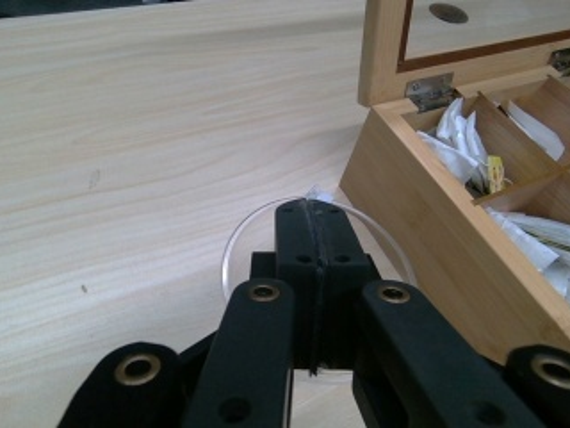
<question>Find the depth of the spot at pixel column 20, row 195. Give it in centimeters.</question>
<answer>24.7 centimeters</answer>
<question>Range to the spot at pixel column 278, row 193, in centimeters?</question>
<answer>27.8 centimeters</answer>
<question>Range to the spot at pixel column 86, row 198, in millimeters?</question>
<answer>252 millimeters</answer>
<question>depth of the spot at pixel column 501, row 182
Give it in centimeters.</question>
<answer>23.8 centimeters</answer>
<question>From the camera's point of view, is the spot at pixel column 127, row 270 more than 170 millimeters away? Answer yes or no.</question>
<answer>yes</answer>
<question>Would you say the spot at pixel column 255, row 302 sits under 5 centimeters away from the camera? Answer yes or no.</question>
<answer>no</answer>
